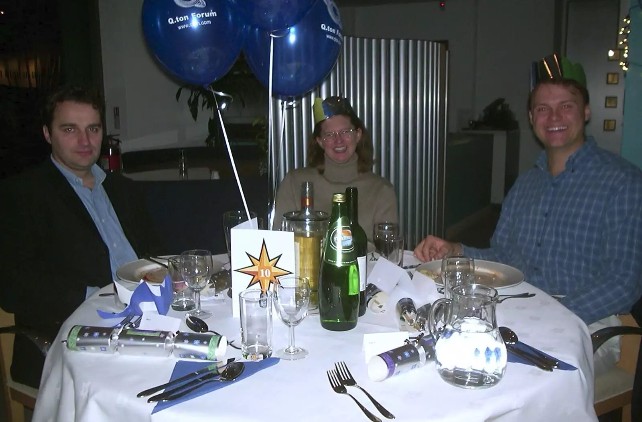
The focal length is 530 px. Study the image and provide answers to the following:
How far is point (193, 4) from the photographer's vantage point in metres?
1.62

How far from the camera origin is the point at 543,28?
24.6 ft

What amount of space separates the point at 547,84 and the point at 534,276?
0.73 m

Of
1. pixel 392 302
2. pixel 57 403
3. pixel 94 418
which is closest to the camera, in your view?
pixel 94 418

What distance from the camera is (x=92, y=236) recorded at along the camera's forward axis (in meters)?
2.00

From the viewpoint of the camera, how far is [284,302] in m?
1.12

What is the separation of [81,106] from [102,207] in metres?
0.41

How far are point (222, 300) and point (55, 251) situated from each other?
0.84m

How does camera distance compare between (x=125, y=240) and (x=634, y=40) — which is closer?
(x=125, y=240)

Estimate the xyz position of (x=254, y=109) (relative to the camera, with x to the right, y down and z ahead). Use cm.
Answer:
(-65, -98, 518)

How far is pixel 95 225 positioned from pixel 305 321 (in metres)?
1.12

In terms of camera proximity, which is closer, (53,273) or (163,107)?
(53,273)

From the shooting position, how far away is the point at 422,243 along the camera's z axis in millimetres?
1872

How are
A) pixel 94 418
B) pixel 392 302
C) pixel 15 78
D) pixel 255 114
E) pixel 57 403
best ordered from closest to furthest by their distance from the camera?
pixel 94 418, pixel 57 403, pixel 392 302, pixel 15 78, pixel 255 114

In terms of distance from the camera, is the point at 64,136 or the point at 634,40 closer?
the point at 64,136

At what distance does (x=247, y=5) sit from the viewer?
1694 mm

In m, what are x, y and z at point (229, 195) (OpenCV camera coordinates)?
(-0.50, -0.09, 2.94)

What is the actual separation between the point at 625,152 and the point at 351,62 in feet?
6.67

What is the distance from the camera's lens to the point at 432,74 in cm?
420

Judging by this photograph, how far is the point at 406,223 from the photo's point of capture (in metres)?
4.27

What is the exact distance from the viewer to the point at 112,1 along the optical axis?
4312mm

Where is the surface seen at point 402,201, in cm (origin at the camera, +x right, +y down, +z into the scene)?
(64, -8, 423)

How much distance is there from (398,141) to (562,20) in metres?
4.73
